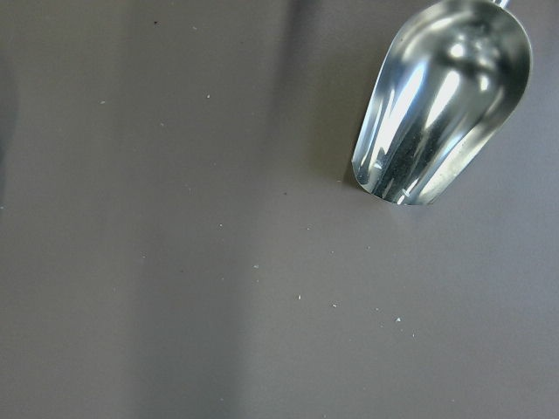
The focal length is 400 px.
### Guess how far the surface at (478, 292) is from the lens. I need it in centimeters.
roughly 31.6 centimeters

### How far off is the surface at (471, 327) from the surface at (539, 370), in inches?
roughly 2.5 inches

